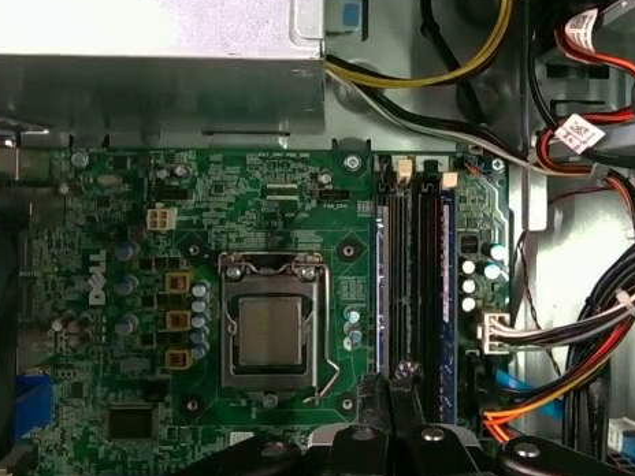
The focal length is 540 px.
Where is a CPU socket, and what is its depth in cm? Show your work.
Location: (275, 293)
Opposite edges: (274, 253), (274, 391)
Apparent size = 391 − 253 = 138 px
Physical size ≈ 6.6 cm
Depth = focal length × physical size / apparent size = 540 × 6.6 / 138 = 25.8 cm
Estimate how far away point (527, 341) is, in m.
0.233
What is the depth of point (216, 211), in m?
0.265
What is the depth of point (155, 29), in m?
0.126
